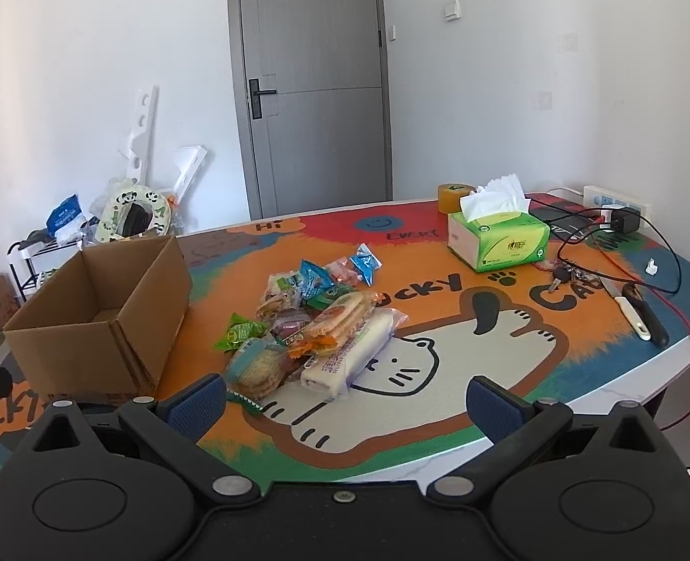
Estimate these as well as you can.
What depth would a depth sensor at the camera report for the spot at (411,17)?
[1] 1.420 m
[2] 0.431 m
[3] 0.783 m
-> 1
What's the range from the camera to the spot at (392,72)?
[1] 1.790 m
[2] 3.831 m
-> 1
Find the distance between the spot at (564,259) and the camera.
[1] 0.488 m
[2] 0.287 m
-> 1
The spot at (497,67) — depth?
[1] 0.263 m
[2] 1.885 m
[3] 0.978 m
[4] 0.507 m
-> 3
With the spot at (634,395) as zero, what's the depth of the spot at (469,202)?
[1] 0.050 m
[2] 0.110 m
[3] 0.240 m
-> 3
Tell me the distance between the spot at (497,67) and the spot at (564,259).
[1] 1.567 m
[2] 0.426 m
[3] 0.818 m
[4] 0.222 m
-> 3
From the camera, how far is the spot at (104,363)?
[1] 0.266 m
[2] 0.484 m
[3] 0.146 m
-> 1
